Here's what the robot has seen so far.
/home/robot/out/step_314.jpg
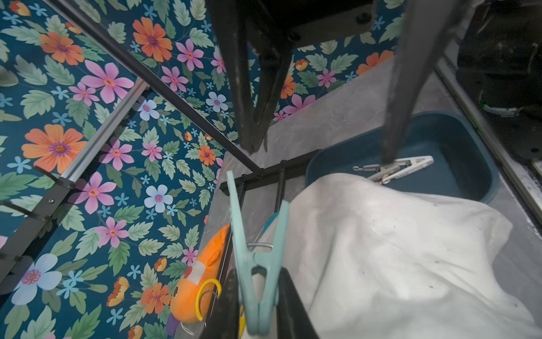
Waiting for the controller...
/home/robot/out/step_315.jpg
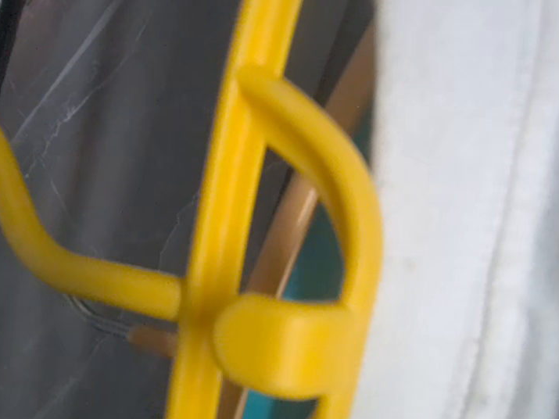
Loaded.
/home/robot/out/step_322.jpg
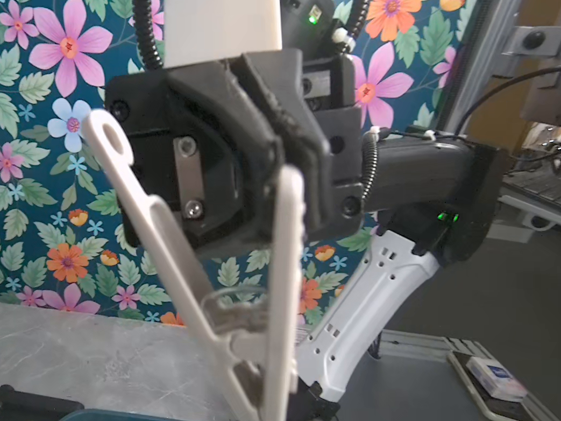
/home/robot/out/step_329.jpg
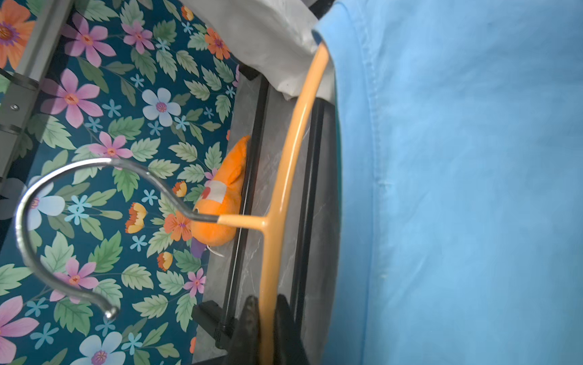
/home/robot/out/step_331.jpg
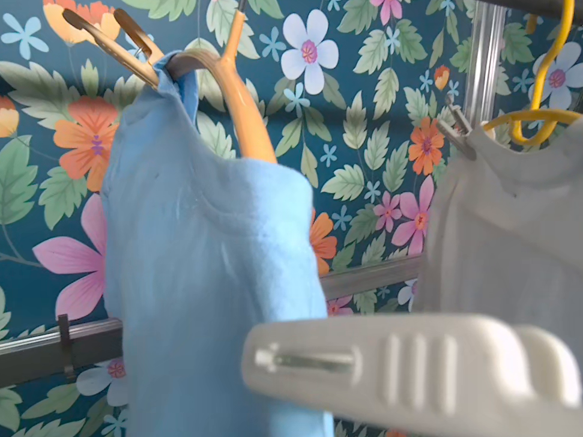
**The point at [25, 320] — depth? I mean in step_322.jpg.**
About 59.1 cm from the camera.

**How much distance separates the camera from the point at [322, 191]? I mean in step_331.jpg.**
Its depth is about 56.3 cm.

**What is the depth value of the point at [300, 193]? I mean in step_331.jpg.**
11.3 cm.

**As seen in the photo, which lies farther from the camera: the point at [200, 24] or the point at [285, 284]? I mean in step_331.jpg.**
The point at [200, 24] is deeper.

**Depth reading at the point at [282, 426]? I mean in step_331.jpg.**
About 7.7 cm.

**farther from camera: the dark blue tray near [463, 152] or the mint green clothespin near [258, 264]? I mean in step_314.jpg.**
The dark blue tray is farther.

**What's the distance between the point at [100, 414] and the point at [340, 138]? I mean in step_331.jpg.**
That's roughly 43.7 cm.

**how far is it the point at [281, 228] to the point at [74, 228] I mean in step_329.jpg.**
Straight line: 51.0 cm.

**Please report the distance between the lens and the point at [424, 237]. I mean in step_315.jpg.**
The depth is 8.3 cm.

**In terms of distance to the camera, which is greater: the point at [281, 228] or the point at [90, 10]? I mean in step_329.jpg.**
That's the point at [90, 10].

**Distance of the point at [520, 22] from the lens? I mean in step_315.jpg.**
It's about 8.7 cm away.

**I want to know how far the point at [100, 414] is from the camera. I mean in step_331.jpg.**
Roughly 45.9 cm from the viewpoint.

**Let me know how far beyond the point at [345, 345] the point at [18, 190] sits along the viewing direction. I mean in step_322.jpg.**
My estimate is 14.2 cm.

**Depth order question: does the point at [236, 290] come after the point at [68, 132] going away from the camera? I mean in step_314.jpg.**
no

